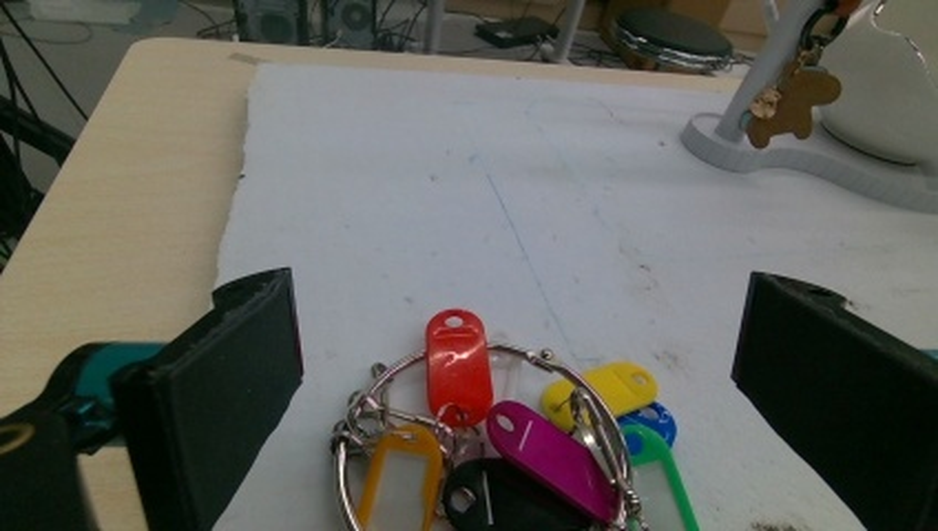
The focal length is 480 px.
1. nearer the camera? the magenta tag at [538, 448] or the tan bear charm at [806, 87]
The magenta tag
2. The magenta tag at [538, 448], length end to end? No need to be exact.
43 mm
3. How far is the tan bear charm at [806, 87] to the magenta tag at [538, 448]? No need to be exact.
293 mm
